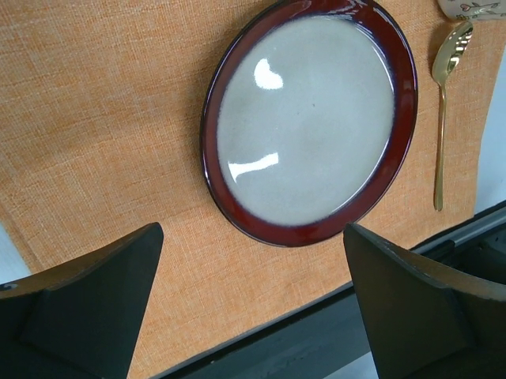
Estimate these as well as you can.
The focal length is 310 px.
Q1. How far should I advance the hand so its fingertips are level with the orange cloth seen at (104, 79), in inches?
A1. 3.6 in

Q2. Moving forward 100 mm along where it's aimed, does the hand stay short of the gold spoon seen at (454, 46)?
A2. yes

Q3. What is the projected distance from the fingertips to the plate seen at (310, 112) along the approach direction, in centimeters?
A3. 12.5 cm

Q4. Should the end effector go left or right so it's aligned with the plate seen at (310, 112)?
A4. right

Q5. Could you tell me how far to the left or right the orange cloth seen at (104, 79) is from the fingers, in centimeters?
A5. left 9.0 cm

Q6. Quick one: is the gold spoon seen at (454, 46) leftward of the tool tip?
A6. no

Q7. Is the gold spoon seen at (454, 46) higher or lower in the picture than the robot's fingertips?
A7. higher

